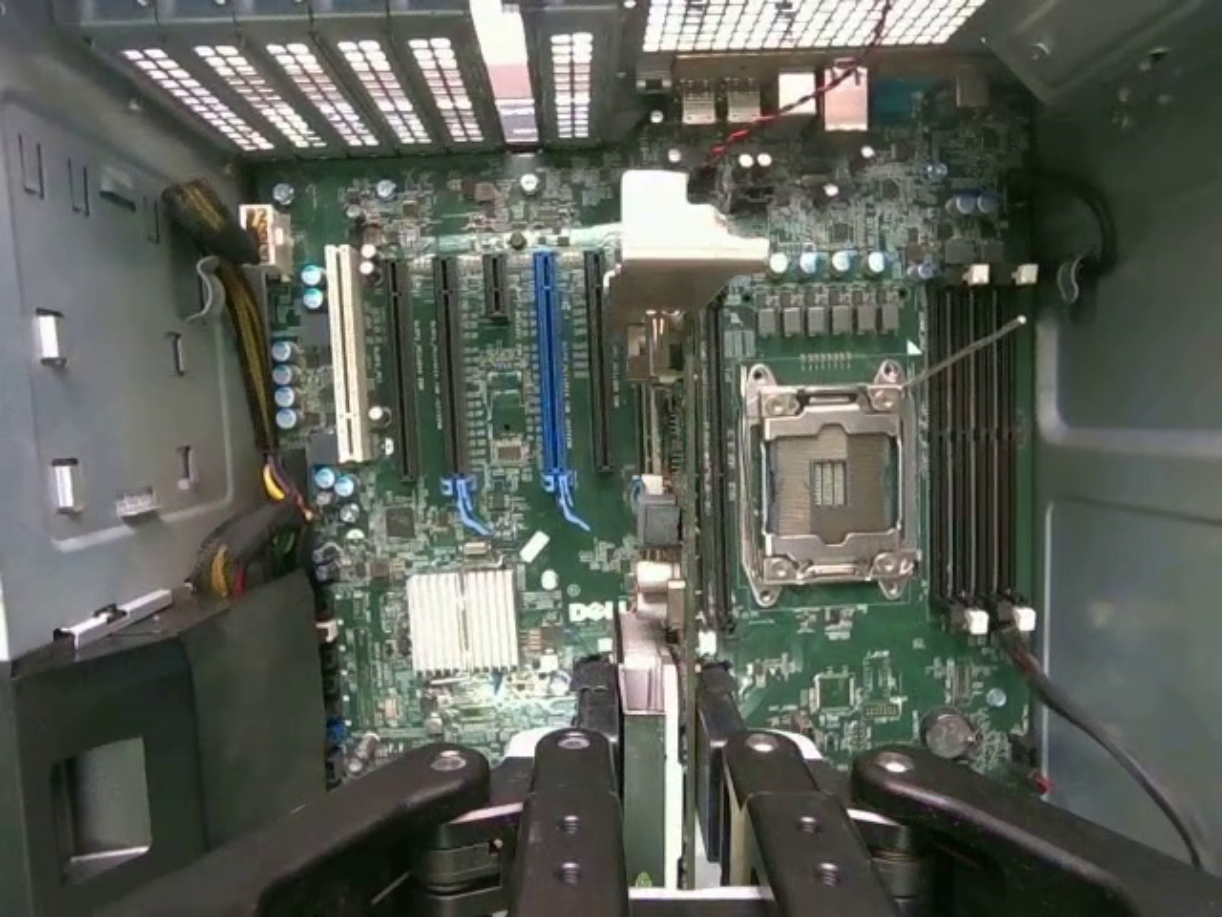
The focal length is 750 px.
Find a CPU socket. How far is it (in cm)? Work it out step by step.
Location: (829, 449)
Edge pixels: (826, 387), (830, 582)
Size in the image = √((830 − 826)² + (582 − 387)²) = 195 px
True size ≈ 8.2 cm
Depth = focal length × true size ÷ size in the image = 750 × 8.2 ÷ 195 = 31.5 cm
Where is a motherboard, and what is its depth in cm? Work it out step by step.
Location: (739, 472)
Edge pixels: (281, 438), (1027, 427)
Size in the image = √((1027 − 281)² + (438 − 427)²) = 746 px
True size ≈ 31.4 cm
Depth = focal length × true size ÷ size in the image = 750 × 31.4 ÷ 746 = 31.6 cm
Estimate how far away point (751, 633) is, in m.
0.322
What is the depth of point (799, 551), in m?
0.315
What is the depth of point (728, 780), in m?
0.103
